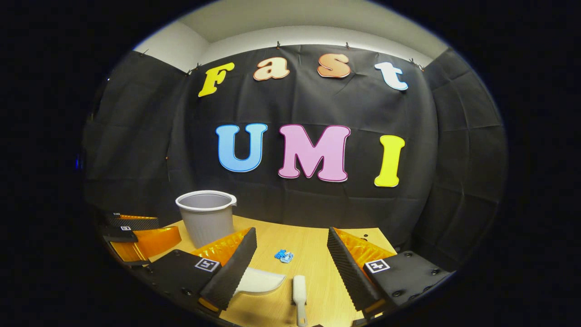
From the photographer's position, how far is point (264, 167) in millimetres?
735

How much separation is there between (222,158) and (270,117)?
381 mm

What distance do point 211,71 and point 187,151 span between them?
0.710 meters

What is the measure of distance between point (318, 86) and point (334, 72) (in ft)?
0.522

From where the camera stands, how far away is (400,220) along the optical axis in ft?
2.029

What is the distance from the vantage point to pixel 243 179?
764 mm

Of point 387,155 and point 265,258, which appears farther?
point 387,155

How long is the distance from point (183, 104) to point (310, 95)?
3.130 ft

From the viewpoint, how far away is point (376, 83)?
1.945 feet

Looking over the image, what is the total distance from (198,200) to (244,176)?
1.027 feet

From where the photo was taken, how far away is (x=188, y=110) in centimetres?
79.5

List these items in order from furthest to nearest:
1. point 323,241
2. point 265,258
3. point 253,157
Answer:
point 253,157 > point 323,241 > point 265,258

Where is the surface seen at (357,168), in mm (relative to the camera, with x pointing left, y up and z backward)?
(-314, -6, -638)

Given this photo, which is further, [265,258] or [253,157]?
[253,157]

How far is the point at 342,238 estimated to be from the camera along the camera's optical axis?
0.364ft

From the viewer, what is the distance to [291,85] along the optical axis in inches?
26.51

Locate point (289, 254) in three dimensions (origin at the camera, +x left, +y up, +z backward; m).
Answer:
(0.006, -0.362, -0.440)

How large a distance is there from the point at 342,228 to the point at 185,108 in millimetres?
1403

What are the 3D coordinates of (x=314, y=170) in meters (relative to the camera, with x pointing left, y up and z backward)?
(-0.111, -0.020, -0.676)

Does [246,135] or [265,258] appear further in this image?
[246,135]

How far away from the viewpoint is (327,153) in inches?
25.73

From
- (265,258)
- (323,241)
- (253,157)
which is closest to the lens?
(265,258)

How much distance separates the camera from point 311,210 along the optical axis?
705mm
